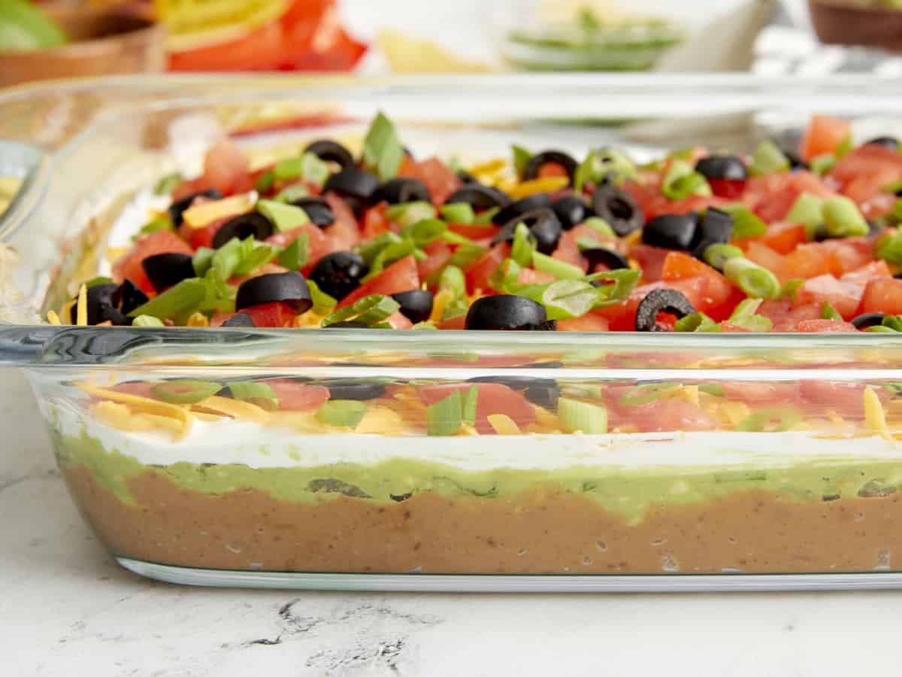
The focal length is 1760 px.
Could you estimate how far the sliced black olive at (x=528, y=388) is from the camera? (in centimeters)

28.9 cm

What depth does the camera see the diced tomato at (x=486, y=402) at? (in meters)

0.291 m

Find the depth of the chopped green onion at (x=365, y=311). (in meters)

0.329 m

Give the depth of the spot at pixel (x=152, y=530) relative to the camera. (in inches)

11.9 in

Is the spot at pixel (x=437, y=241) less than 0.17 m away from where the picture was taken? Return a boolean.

False

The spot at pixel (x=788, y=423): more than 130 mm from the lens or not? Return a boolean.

True

